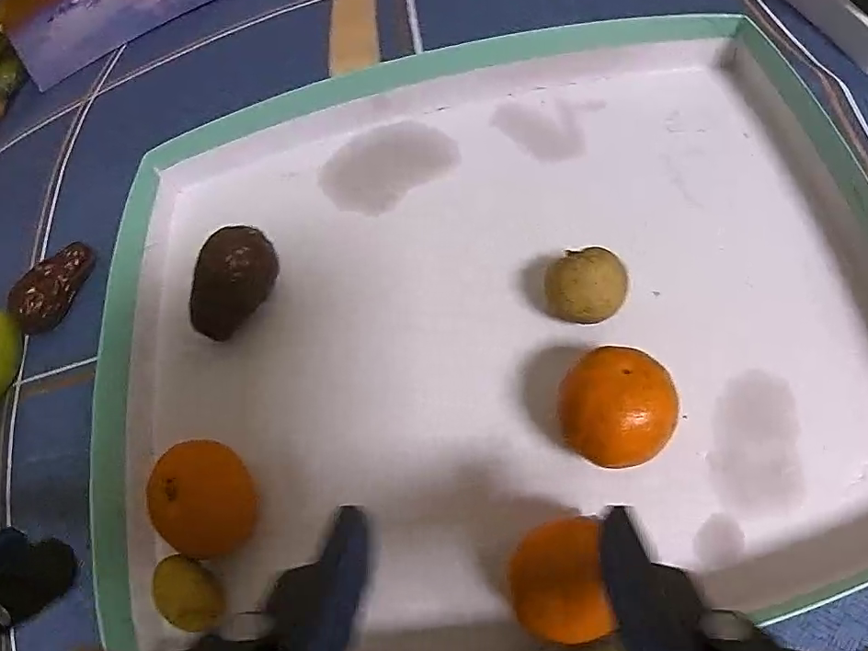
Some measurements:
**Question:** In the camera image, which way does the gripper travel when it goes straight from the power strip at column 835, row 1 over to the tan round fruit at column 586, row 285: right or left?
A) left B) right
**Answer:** A

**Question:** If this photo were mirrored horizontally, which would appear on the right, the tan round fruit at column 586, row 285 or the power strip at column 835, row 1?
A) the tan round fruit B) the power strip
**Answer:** A

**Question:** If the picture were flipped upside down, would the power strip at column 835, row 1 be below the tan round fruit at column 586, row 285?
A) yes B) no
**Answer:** A

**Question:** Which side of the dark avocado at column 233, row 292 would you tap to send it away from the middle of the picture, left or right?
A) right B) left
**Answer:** A

